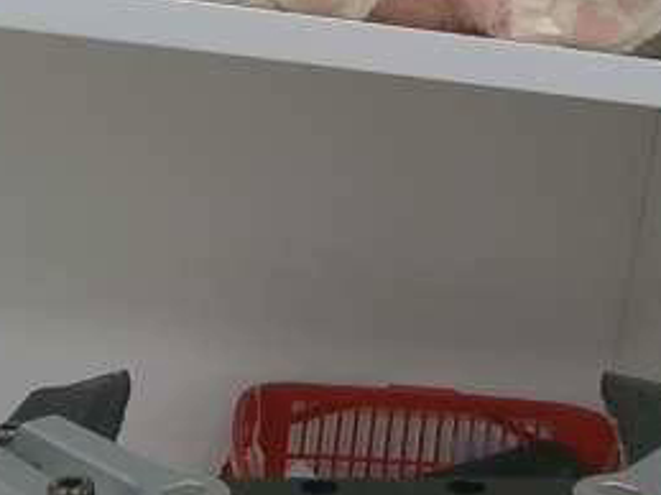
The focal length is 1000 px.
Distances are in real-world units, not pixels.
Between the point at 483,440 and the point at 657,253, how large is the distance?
16.5 centimetres

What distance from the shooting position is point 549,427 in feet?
2.200

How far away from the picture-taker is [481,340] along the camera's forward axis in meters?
0.667

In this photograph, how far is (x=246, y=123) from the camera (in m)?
0.613

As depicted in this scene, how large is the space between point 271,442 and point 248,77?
0.744ft

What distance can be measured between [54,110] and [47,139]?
18mm

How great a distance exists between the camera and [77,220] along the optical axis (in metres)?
0.614

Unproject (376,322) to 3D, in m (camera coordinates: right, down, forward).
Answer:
(0.030, 0.048, 0.654)

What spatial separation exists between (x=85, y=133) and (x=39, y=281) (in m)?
0.097

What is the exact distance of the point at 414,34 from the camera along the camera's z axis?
372 millimetres

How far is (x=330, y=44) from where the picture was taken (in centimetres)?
37.0

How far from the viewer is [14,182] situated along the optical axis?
1.981 feet

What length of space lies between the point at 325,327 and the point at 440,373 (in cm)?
8.4

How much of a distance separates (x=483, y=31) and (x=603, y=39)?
0.064m

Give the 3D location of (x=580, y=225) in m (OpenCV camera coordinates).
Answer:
(0.164, -0.015, 0.657)

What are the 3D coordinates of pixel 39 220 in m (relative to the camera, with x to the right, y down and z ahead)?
(-0.178, -0.017, 0.611)

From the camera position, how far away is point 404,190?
2.085 feet

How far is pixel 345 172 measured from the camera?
0.628 metres
